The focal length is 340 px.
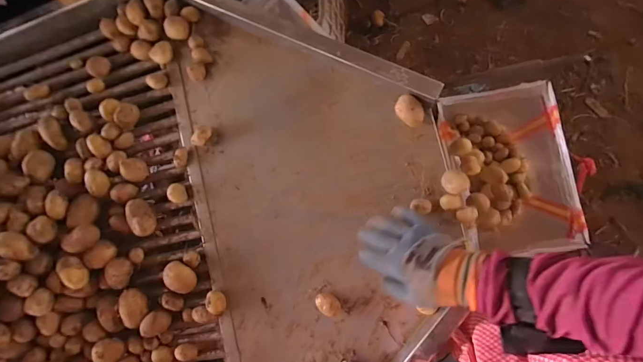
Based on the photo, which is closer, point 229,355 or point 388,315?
point 388,315

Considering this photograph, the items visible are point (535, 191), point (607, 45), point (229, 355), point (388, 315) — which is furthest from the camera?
point (607, 45)

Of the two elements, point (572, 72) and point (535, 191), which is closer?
point (535, 191)

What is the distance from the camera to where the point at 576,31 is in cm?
105.6

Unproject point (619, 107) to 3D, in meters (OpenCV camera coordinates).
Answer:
(0.913, -0.224, 1.043)

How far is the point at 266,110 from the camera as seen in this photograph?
59.0cm

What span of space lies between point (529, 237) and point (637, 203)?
0.531 meters

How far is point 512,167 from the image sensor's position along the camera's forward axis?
0.831 m

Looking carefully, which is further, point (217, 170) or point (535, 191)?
point (535, 191)

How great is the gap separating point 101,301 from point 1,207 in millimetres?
241

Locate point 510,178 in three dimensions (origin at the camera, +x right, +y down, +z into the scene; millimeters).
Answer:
(470, -6, 839)

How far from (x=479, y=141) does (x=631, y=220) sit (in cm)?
61.3

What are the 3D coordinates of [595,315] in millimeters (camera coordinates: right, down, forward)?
(251, 123, 310)

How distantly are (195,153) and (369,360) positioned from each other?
467mm

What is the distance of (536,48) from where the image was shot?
109.2cm

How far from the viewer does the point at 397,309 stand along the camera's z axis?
531 millimetres

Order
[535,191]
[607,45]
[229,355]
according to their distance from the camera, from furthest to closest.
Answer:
[607,45] → [535,191] → [229,355]

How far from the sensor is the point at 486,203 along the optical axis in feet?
1.766

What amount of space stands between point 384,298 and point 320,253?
0.411 feet

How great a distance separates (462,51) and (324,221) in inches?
35.56

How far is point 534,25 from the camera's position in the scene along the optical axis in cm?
109.4

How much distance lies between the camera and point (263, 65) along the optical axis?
22.79 inches

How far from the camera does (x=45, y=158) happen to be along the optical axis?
0.651 metres
